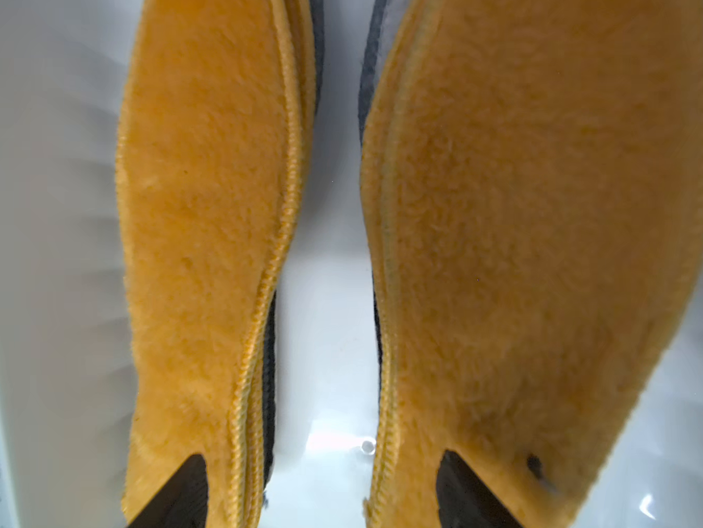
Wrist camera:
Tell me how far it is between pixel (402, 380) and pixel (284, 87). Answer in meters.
Around 0.089m, point to point.
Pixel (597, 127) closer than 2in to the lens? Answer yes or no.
No
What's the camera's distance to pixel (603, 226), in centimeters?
9.6cm or so.
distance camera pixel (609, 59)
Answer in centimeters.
Depth: 9.4cm.
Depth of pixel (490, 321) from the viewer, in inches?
It's 3.9in away.
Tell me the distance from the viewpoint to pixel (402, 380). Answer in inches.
Pixel (402, 380) sits about 4.1in away.
